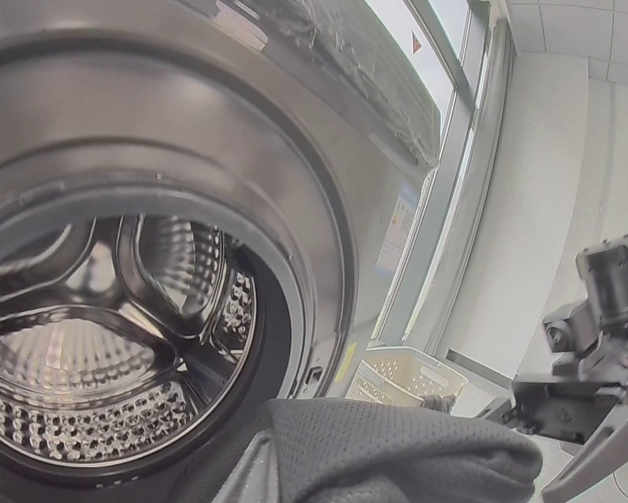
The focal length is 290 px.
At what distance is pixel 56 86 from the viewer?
0.308ft

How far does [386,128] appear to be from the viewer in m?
0.269

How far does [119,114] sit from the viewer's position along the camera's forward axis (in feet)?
0.400

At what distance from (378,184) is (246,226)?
15.5 cm

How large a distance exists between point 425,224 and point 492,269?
2.234ft

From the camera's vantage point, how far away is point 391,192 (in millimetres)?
314

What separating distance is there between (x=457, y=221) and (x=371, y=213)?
6.553ft

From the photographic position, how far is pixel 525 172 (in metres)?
1.989

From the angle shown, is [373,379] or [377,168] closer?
[377,168]

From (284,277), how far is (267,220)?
0.051 m

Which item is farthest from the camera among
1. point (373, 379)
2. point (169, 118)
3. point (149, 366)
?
point (373, 379)

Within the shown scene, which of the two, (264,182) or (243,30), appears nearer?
(243,30)

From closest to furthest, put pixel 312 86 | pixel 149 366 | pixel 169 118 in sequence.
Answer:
pixel 169 118 < pixel 312 86 < pixel 149 366

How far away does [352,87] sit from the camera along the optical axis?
0.722 feet

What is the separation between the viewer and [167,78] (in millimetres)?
131

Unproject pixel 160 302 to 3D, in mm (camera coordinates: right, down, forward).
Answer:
(-262, 84, 450)

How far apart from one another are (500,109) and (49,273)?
2.893 meters

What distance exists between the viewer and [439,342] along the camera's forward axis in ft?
7.147

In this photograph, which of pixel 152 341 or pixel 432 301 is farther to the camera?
pixel 432 301

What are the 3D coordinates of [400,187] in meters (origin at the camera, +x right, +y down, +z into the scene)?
(0.098, -0.073, 0.326)

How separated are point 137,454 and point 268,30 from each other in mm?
422

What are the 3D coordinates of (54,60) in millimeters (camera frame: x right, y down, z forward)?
(-114, -91, 88)

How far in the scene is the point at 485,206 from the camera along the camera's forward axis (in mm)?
2146
